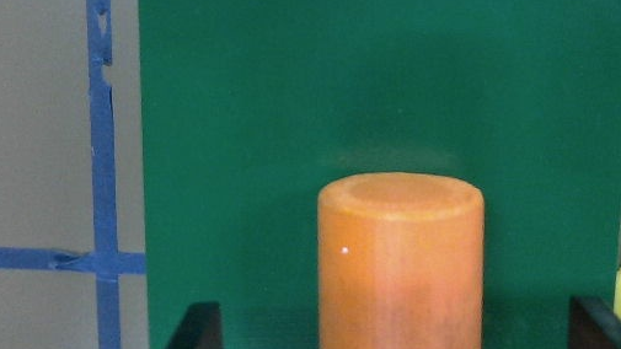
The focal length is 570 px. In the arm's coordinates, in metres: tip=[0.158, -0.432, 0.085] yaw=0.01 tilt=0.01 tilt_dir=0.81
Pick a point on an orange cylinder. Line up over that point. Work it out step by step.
Orange cylinder: pixel (402, 279)
Spot straight below the gripper: (392, 316)
Error right in the picture ≈ 0.001 m
Error up in the picture ≈ 0.018 m
Picture right, in the arm's axes = (cos(yaw), sin(yaw)) = (cos(0.01), sin(0.01)) = (1.000, 0.010)
Picture up, in the arm's axes = (-sin(yaw), cos(yaw)) = (-0.010, 1.000)
Move = error right × picture right + error up × picture up = 0.001 × (1.000, 0.010) + 0.018 × (-0.010, 1.000) = (0.001, 0.018) m
New position = tip + move = (0.158, -0.432) + (0.001, 0.018) = (0.159, -0.414) m
Distance to move = √(0.001² + 0.018²) = 0.018 m
Lined up already (within 0.02 m)? 0.018 < 0.02, so yes
